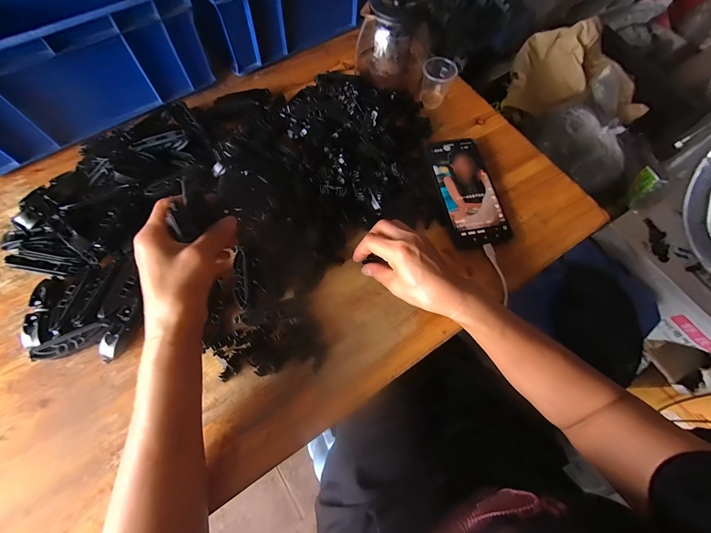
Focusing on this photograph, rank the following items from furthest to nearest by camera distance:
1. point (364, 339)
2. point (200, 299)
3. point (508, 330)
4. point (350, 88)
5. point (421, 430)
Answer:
point (350, 88)
point (421, 430)
point (364, 339)
point (508, 330)
point (200, 299)

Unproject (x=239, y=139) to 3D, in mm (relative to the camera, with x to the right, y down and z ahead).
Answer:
(-154, -167, 394)

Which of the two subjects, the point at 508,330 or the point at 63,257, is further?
the point at 63,257

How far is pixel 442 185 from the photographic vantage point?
402mm

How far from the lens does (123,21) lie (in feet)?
1.15

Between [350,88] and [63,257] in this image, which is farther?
[350,88]

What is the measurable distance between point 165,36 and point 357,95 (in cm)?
25.9

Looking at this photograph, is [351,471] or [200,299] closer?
[200,299]

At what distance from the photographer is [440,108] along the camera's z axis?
48.2 centimetres

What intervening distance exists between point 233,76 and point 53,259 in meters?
0.36

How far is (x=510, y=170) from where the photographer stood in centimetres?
44.1

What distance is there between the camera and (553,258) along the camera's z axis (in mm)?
391

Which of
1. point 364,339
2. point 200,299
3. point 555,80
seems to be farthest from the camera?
point 555,80

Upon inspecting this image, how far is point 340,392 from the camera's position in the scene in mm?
308

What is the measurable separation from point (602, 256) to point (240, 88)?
0.72 metres

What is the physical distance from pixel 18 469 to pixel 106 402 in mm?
83

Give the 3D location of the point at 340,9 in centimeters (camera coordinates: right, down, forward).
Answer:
(-2.7, -43.9, 51.1)

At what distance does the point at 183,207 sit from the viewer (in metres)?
0.25

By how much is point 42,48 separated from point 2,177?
0.598 ft

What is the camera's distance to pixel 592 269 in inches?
22.42

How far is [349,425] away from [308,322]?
0.522 ft

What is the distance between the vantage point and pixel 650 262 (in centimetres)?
65.1

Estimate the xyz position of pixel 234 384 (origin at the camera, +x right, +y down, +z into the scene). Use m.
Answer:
(-0.126, 0.122, 0.309)
